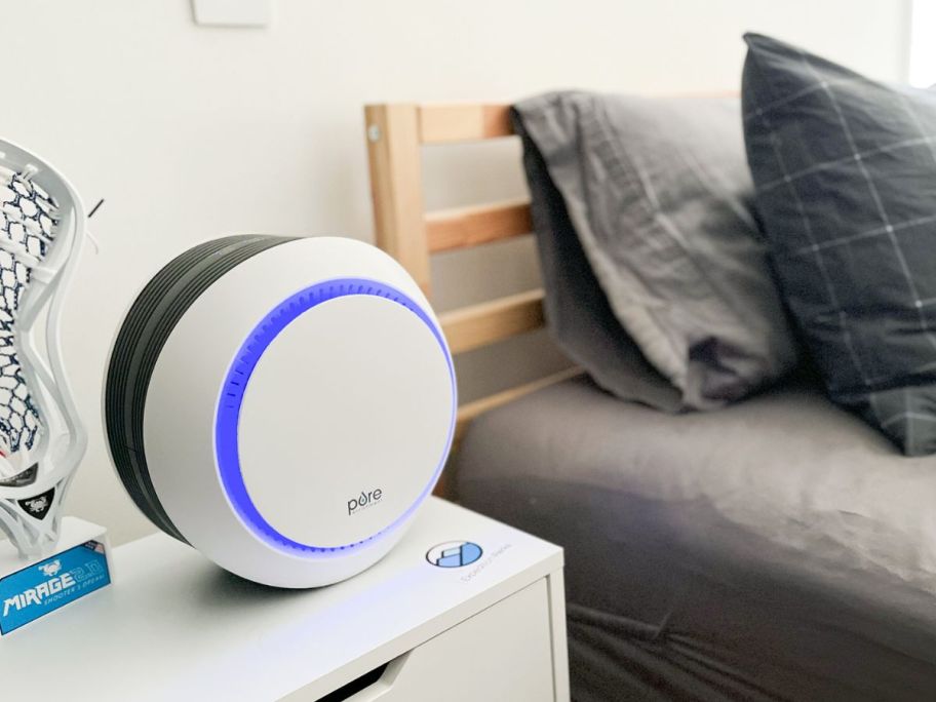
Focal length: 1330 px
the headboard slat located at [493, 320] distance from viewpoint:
157 cm
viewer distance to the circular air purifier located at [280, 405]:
107 cm
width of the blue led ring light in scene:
19 cm
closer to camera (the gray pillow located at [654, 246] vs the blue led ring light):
the blue led ring light
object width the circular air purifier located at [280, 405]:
29 cm
